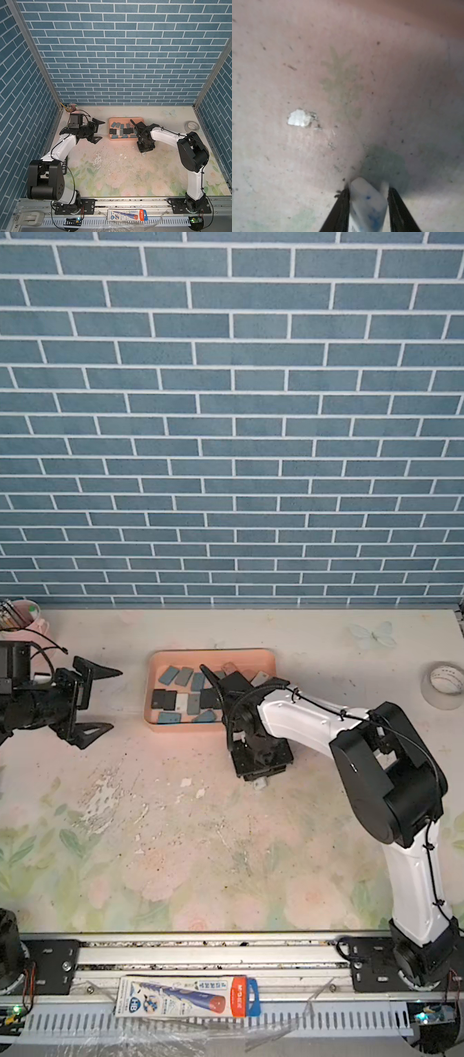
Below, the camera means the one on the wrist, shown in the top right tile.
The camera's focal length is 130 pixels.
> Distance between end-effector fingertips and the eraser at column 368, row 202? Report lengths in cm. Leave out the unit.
1.6
